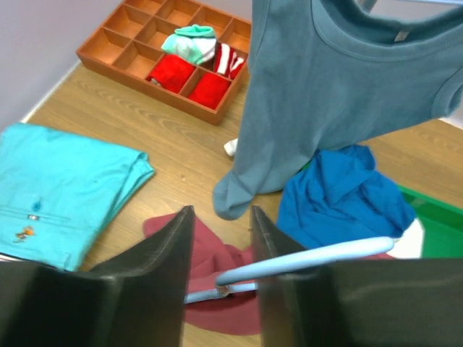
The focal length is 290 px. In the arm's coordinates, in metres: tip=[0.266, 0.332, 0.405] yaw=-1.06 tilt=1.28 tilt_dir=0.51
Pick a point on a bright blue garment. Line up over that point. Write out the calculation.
Bright blue garment: pixel (338, 202)
Where the gripper would land: (227, 270)
Offset right in the picture ≈ 0.198 m
Offset up in the picture ≈ 0.112 m
Picture right, in the arm's axes = (cos(yaw), sin(yaw)) = (cos(-1.06), sin(-1.06)) = (0.489, -0.872)
Picture up, in the arm's axes = (-sin(yaw), cos(yaw)) = (0.872, 0.489)
Move = offset right × picture right + offset up × picture up = 0.198 × (0.489, -0.872) + 0.112 × (0.872, 0.489) = (0.194, -0.118) m
New position = tip + move = (0.266, 0.332) + (0.194, -0.118) = (0.460, 0.214) m
Distance to move = √(0.194² + (-0.118)²) = 0.227 m
Already lined up (within 0.02 m)? 0.227 ≥ 0.02, so no
